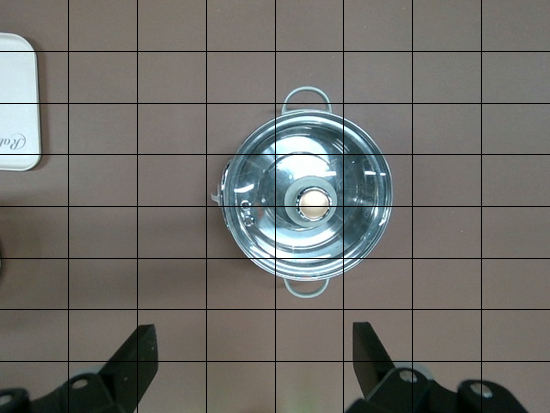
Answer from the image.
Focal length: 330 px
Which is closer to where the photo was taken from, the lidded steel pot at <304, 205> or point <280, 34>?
The lidded steel pot at <304, 205>
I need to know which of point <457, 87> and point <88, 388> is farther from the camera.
Point <457, 87>
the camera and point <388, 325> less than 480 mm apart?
No
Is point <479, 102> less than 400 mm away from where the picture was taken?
No
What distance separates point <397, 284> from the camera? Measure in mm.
634 mm
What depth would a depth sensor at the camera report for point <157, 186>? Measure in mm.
591 mm
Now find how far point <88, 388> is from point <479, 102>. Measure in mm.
692 mm
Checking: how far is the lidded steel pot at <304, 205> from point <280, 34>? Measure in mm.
325 mm
